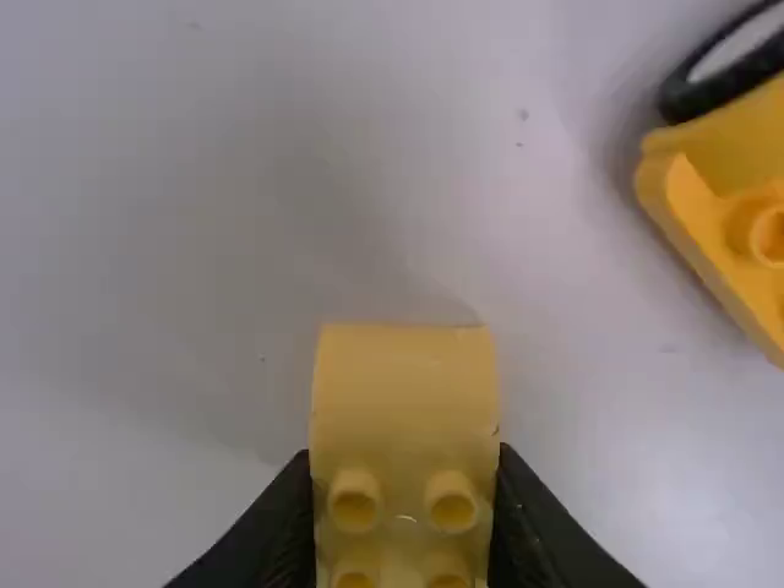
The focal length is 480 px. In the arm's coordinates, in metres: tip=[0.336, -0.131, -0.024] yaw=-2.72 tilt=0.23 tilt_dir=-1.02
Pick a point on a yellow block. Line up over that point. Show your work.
Yellow block: pixel (404, 397)
Where the gripper would land: (404, 472)
Error right in the image ~ 0.001 m
Error up in the image ~ 0.024 m
Image right, in the arm's axes = (cos(yaw), sin(yaw)) = (cos(-2.72), sin(-2.72)) = (-0.912, -0.409)
Image up, in the arm's axes = (-sin(yaw), cos(yaw)) = (0.409, -0.912)
Move = error right * image right + error up * image up = 0.001 * (-0.912, -0.409) + 0.024 * (0.409, -0.912) = (0.009, -0.022) m
Goal = tip + move = (0.336, -0.131) + (0.009, -0.022) = (0.345, -0.153) m
Distance to move = sqrt(0.009**2 + (-0.022)**2) = 0.024 m
Lined up before the move (within 0.02 m)? 0.024 >= 0.02, so no
